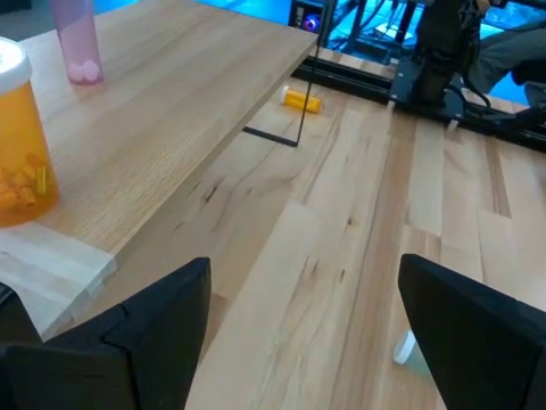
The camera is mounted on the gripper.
From the camera's viewpoint, is the spot at pixel (356, 40) closer in than the spot at pixel (542, 224)? Write 1 for yes and 0 for no.
Answer:
0
Less than 180 millimetres from the camera: is that where the slim pink bottle at (80, 46) is? Write 1 for yes and 0 for no.
Answer:
0
What's the distance from my viewpoint to the spot at pixel (452, 105)? Report lengths in mm. No need to be exact.
Answer:
630 millimetres
Tell me how far into the scene the spot at pixel (418, 179) sits, measured from the camera. Report lengths in mm. No need to be exact.
Answer:
496 millimetres
How far do you reckon the spot at pixel (418, 179) is from the slim pink bottle at (80, 46)? Report lengths in mm. No need to be exact.
Answer:
417 millimetres
Estimate the true distance between the spot at pixel (350, 74) and the spot at pixel (356, 40). Report lengths in mm. No need to be exact.
Answer:
2384 millimetres
How far back from the lens is the spot at pixel (456, 257)? Report lengths in mm. No need to be exact.
Answer:
397 millimetres
Tell me the distance from the camera to the spot at pixel (350, 74). Report lengths in mm. No need to be exact.
Answer:
682 millimetres
